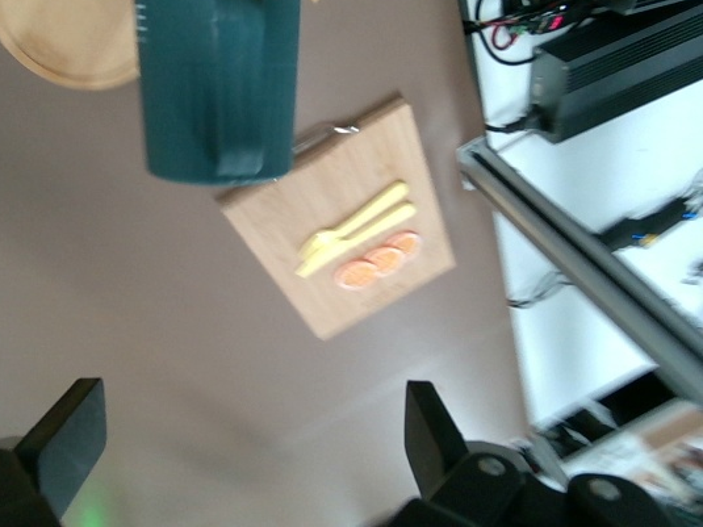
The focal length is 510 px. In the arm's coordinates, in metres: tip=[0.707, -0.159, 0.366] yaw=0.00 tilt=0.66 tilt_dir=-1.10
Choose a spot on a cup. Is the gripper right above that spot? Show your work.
Cup: pixel (217, 41)
Spot straight below the gripper: (128, 45)
Gap right in the picture ≈ 0.018 m
Gap up in the picture ≈ 0.090 m
Picture right, in the arm's axes = (cos(yaw), sin(yaw)) = (cos(0.00), sin(0.00)) = (1.000, 0.000)
Picture up, in the arm's axes = (-sin(yaw), cos(yaw)) = (0.000, 1.000)
Move = gap right × picture right + gap up × picture up = 0.018 × (1.000, 0.000) + 0.090 × (0.000, 1.000) = (0.018, 0.090) m
New position = tip + move = (0.707, -0.159) + (0.018, 0.090) = (0.725, -0.069) m
Length of the move = √(0.018² + 0.090²) = 0.092 m
Lined up (within 0.02 m)? 0.092 ≥ 0.02, so no
